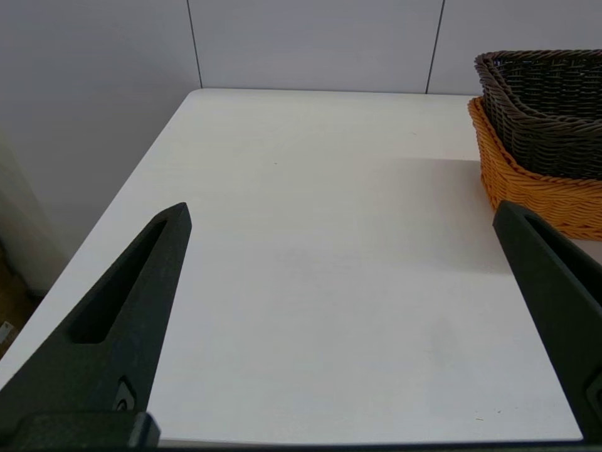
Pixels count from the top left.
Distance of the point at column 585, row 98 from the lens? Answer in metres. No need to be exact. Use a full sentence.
The point at column 585, row 98 has a depth from the camera of 0.46 metres.
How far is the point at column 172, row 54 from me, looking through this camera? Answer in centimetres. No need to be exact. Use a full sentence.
The point at column 172, row 54 appears at a camera distance of 69 centimetres.
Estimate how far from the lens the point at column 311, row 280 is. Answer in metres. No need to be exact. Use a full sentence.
From the viewpoint of this photo, the point at column 311, row 280 is 0.37 metres away.
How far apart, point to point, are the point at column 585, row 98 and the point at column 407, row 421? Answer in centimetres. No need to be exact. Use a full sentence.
The 3D distance between the point at column 585, row 98 and the point at column 407, row 421 comes to 43 centimetres.
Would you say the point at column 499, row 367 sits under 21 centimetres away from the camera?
no
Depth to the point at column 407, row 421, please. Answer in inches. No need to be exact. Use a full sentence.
From the viewpoint of this photo, the point at column 407, row 421 is 11 inches away.
